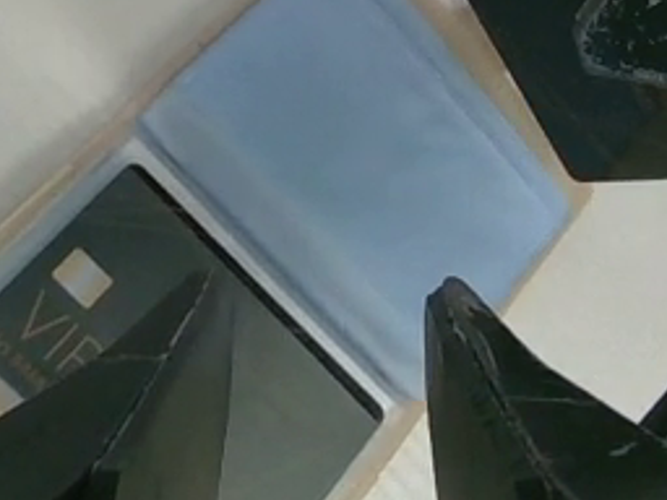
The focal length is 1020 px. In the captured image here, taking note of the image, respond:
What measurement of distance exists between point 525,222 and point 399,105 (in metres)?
0.046

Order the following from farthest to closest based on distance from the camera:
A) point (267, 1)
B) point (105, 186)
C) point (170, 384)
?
point (267, 1) > point (105, 186) > point (170, 384)

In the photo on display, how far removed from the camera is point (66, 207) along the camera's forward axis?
0.223m

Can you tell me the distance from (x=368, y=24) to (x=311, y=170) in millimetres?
41

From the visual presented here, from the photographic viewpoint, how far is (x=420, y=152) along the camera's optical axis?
0.843 feet

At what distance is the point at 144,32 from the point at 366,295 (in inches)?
3.23

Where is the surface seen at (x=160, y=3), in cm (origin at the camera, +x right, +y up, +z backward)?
(-4.1, 5.9, -23.9)

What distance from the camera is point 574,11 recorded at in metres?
0.218

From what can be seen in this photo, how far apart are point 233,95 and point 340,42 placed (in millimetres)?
31

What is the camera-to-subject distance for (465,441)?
100 mm

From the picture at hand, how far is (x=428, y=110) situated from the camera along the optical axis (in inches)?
10.18

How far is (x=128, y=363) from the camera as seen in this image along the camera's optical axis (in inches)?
4.23

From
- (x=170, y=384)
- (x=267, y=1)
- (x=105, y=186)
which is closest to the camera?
(x=170, y=384)

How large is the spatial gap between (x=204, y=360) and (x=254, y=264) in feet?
0.402

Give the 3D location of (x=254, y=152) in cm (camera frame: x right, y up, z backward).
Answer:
(-1.9, 2.3, -24.0)

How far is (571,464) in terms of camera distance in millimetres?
84

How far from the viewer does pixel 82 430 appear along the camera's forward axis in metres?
0.089

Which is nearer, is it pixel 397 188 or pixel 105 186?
pixel 105 186

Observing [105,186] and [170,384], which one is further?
[105,186]

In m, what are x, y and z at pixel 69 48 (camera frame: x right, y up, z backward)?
(-0.061, 0.046, -0.229)

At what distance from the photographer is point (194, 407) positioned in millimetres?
109

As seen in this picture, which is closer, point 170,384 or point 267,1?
point 170,384

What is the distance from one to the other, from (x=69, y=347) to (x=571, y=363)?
0.134 m
